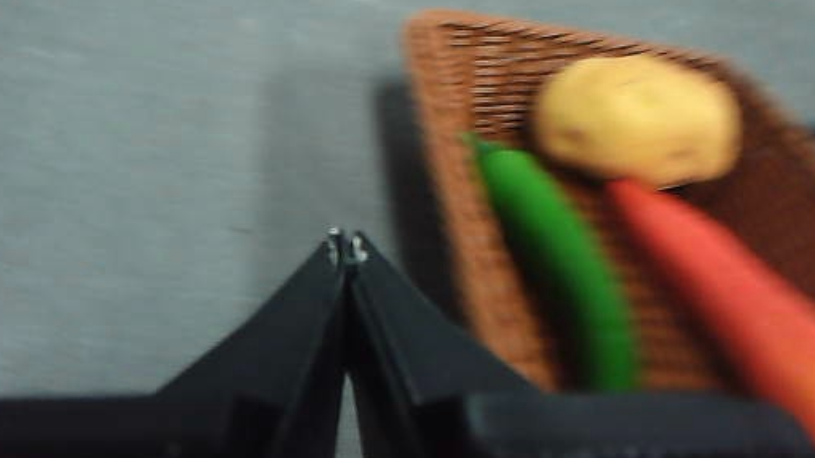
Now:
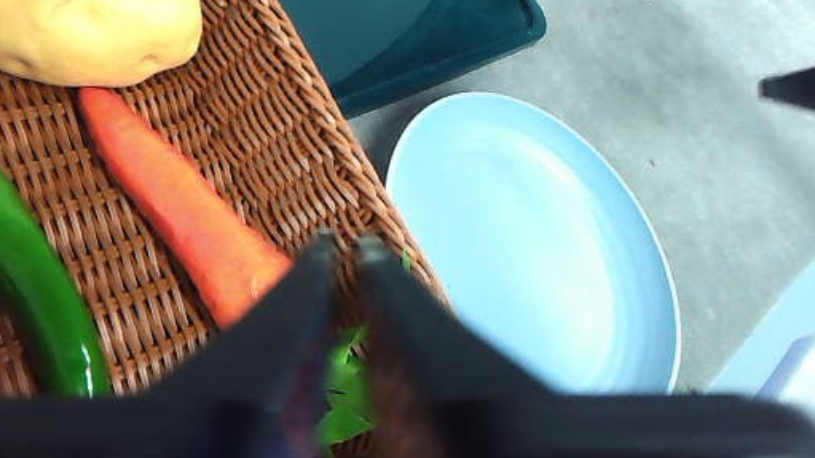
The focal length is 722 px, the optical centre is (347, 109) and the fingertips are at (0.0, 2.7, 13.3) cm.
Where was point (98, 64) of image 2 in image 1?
[640, 143]
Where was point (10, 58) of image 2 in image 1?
[564, 136]
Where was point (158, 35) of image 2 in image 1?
[698, 126]
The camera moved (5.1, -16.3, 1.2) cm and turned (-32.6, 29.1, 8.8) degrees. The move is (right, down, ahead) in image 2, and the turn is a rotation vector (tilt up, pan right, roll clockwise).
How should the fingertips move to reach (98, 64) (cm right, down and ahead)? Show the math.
In image 1: (640, 143)
Lens distortion: small
With the camera's turn undone = (640, 143) rotated by (32.6, -29.1, -8.8) degrees = (231, -322)
Disparity in y = -322 - 64 = -386 px
Pixels from centre = -322 - 109 = -431 px
Depth = (focal length × move down - pixels from centre × move ahead) / disparity = (722 × (-16.3) - (-431) × 1.2) / (-386) = (-11768.6 - (-517.2)) / (-386) = -11251.4 / (-386) = 29.1 cm
Right of the camera = (x - centre x) × depth / focal length = (98 - 347) × 29.1 / 722 = -10.0 cm
Down from the camera = (y - centre y) × depth / focal length = (64 - 109) × 29.1 / 722 = -1.8 cm
Offset = (right, down, depth) - fingertips = (-10.0, -1.8, 29.1) - (0.0, 2.7, 13.3) = (-10.0, -4.5, 15.8) cm
Would the fingertips close on that exact spot? no
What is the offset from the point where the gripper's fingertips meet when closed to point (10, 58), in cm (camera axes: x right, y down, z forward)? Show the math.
In image 1: (564, 136)
Lens distortion: small
With the camera's turn undone = (564, 136) rotated by (32.6, -29.1, -8.8) degrees = (148, -329)
Disparity in y = -329 - 58 = -387 px
Pixels from centre = -329 - 109 = -438 px
Depth = (focal length × move down - pixels from centre × move ahead) / disparity = (722 × (-16.3) - (-438) × 1.2) / (-387) = (-11768.6 - (-525.6)) / (-387) = -11243 / (-387) = 29.1 cm
Right of the camera = (x - centre x) × depth / focal length = (10 - 347) × 29.1 / 722 = -13.6 cm
Down from the camera = (y - centre y) × depth / focal length = (58 - 109) × 29.1 / 722 = -2.1 cm
Offset = (right, down, depth) - fingertips = (-13.6, -2.1, 29.1) - (0.0, 2.7, 13.3) = (-13.6, -4.8, 15.8) cm
Would the fingertips close on that exact spot? no
